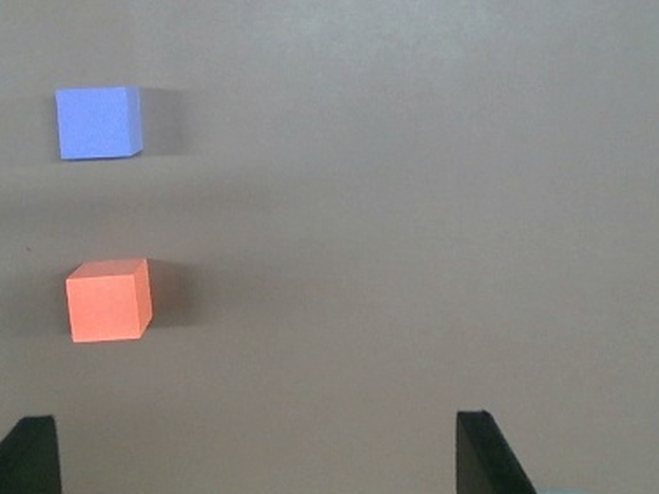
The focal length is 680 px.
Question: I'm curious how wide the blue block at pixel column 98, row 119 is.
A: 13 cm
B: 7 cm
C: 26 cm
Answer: B

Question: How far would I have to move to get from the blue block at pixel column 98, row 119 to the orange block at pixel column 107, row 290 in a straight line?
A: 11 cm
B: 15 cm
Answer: B

